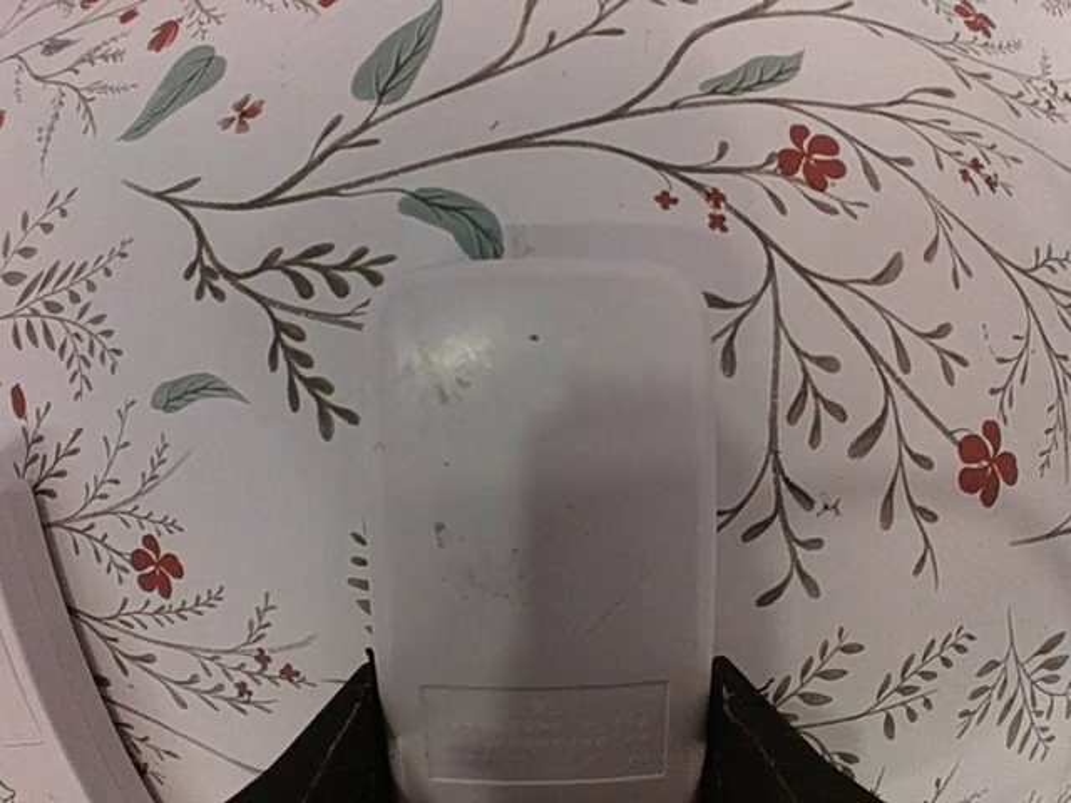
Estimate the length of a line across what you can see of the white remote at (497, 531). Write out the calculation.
Real size: about 5.0 cm
Opposite edges: (368, 531), (713, 531)
Apparent size = 713 - 368 = 345 px
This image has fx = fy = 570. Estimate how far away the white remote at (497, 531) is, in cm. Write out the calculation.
Depth = focal length * real size / apparent size = 570 * 5.0 / 345 = 8.3 cm
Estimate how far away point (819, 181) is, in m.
0.10
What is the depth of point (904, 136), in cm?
10.2
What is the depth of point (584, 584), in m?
0.08
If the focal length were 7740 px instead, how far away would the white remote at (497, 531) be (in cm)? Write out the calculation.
Depth = focal length * real size / apparent size = 7740 * 5.0 / 345 = 112.2 cm
